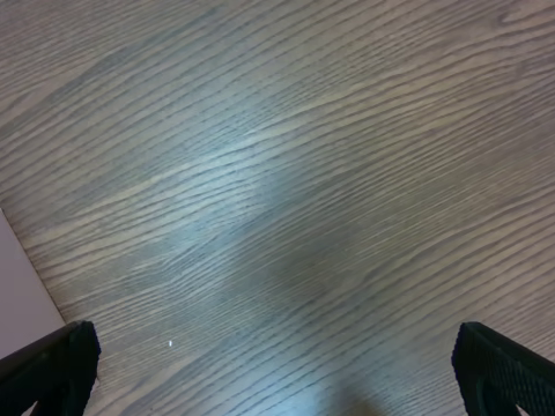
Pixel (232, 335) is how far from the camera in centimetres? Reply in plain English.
From the viewpoint of this photo, pixel (232, 335) is 34.7 cm away.

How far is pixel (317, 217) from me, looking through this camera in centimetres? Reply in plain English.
Looking through the camera, pixel (317, 217) is about 35.1 cm away.

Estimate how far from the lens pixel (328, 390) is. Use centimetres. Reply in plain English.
Looking through the camera, pixel (328, 390) is about 35.1 cm away.

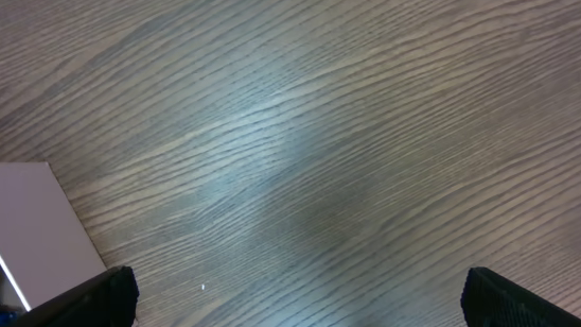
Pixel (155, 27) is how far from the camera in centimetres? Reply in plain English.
From the viewpoint of this photo, pixel (155, 27) is 34.5 cm away.

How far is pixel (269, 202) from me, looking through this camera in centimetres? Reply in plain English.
Looking through the camera, pixel (269, 202) is about 34.8 cm away.

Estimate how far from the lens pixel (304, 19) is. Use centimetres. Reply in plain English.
Looking through the camera, pixel (304, 19) is about 34.8 cm away.

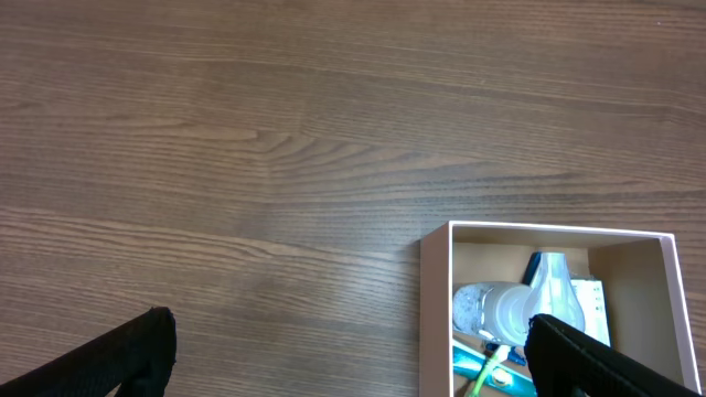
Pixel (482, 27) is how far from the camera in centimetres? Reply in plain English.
From the viewpoint of this photo, pixel (482, 27) is 45.4 cm away.

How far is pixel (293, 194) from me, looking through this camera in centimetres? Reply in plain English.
Looking through the camera, pixel (293, 194) is about 38.9 cm away.

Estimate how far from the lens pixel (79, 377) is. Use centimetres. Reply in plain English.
Looking through the camera, pixel (79, 377) is about 6.3 cm away.

